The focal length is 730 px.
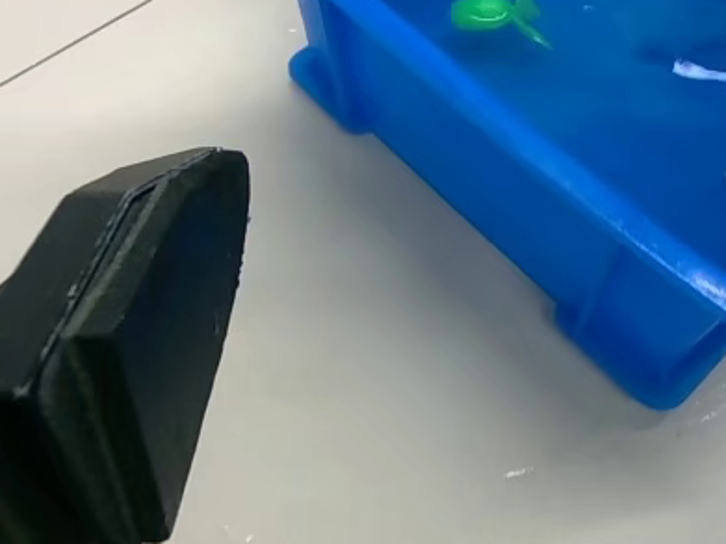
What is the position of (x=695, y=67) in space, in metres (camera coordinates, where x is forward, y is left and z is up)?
(0.265, -0.128, 0.079)

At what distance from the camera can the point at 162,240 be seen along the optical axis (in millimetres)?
69

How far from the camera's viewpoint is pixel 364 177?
0.891 feet

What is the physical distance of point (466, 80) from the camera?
18.3 cm

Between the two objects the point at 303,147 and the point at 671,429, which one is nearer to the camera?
the point at 671,429

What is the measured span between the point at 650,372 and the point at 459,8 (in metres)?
0.154

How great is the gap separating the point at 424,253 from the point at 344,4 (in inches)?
3.61

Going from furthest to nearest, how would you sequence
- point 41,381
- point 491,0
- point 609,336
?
1. point 491,0
2. point 609,336
3. point 41,381

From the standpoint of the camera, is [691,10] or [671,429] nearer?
[671,429]

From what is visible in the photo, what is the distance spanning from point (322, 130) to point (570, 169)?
0.446 ft

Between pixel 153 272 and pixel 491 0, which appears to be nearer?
pixel 153 272

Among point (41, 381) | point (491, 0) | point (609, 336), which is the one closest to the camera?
point (41, 381)

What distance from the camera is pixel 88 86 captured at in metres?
0.313

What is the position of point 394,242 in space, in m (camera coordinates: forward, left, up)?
(0.258, -0.011, 0.011)

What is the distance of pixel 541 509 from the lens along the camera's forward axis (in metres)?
0.215

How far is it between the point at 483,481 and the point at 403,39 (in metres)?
0.130

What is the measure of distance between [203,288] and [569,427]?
17.2 centimetres

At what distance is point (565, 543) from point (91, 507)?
0.175 metres

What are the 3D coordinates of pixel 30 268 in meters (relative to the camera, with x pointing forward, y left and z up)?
(0.066, 0.028, 0.000)

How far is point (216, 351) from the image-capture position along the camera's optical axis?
3.40 inches

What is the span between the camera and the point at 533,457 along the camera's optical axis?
0.222m

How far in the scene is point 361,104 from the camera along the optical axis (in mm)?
255

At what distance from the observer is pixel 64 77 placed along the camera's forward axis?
0.318 metres
